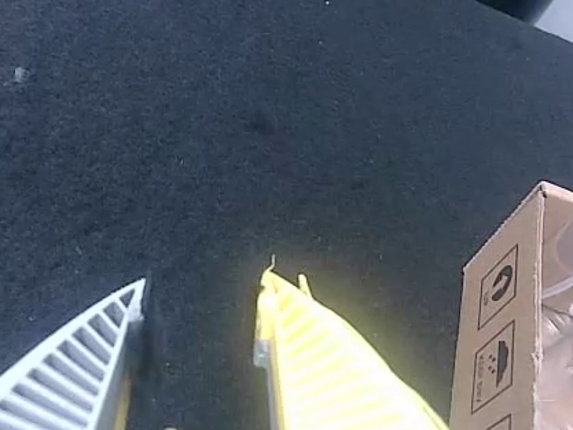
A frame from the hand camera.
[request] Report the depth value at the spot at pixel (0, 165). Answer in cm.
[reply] 22.1 cm.
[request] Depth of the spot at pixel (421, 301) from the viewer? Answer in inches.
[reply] 9.5 in.
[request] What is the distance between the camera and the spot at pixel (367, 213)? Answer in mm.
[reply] 262 mm.
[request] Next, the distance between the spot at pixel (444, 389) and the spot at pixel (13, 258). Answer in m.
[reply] 0.152 m.
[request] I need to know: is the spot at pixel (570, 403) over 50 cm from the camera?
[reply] No.
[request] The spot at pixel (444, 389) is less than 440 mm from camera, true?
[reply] Yes.
